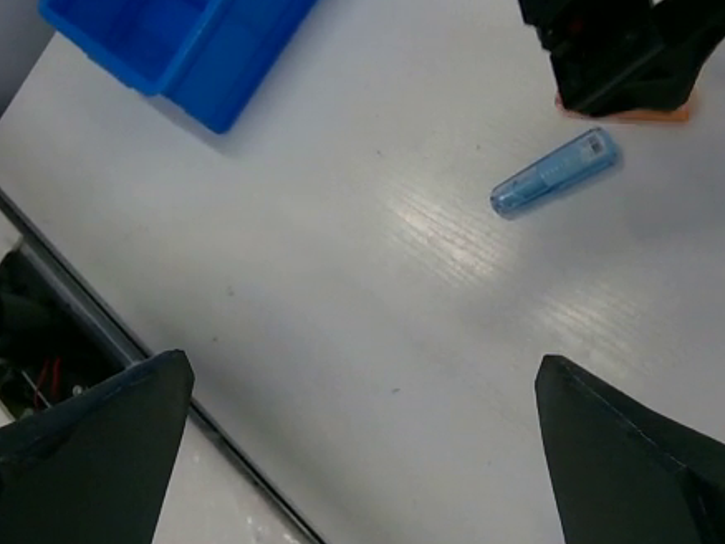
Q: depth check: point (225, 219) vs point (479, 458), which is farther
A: Point (225, 219) sits farther back.
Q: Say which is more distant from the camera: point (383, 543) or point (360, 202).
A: That would be point (360, 202).
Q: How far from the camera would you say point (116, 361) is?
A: Point (116, 361) sits about 54.7 cm away.
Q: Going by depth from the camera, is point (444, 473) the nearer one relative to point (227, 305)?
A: Yes.
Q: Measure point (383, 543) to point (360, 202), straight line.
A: Looks like 24.0 cm.
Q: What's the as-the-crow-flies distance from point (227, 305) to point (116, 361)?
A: Best guess: 11.2 cm.
